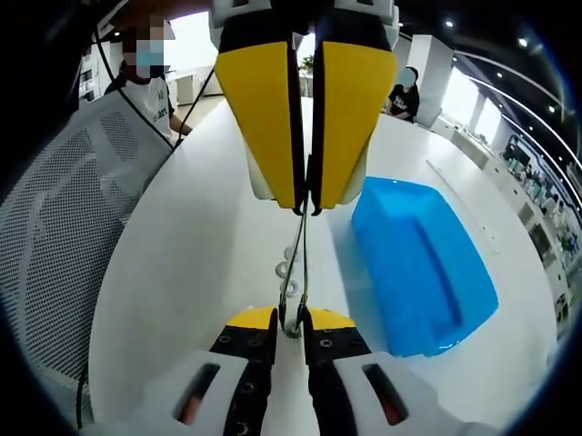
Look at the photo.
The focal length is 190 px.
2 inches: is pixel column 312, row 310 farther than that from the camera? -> yes
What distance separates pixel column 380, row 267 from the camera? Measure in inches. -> 5.7 inches
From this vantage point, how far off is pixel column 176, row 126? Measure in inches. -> 28.3 inches
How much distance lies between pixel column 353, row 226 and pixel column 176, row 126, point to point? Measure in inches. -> 36.8 inches
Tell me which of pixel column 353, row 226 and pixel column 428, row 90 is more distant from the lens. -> pixel column 428, row 90
